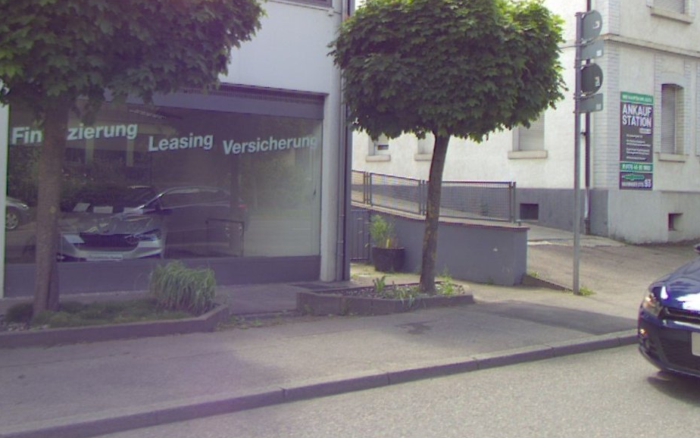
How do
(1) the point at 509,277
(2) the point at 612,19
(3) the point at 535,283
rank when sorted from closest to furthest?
(3) the point at 535,283
(1) the point at 509,277
(2) the point at 612,19

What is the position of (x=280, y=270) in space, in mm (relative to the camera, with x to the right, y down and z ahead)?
(-1019, 719, 10819)

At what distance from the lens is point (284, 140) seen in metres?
12.6

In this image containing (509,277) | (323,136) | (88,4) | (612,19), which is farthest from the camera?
(612,19)

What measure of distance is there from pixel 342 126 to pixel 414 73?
3.23 m

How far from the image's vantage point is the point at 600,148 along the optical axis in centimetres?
1658

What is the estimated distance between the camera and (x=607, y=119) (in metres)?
16.6

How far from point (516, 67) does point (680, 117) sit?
35.2 ft

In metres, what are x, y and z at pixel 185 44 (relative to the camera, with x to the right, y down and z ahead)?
(-1.42, -1.45, 6.24)

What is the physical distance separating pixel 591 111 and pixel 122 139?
10.3 metres

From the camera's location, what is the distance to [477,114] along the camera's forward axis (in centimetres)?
1043

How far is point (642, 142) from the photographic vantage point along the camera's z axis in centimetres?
1757

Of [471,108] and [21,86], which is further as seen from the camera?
[471,108]

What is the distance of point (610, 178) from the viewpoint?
16.7m

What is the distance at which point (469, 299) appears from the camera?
343 inches

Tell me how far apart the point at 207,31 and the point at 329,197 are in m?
5.69

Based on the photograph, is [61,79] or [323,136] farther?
[323,136]

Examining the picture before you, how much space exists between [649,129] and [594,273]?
738 cm

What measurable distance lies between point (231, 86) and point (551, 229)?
729 centimetres

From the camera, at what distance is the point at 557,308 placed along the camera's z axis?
8.32m

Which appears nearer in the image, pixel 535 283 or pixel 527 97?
pixel 527 97

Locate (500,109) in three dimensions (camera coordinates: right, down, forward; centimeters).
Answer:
(196, -142, 1029)

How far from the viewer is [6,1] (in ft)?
18.1
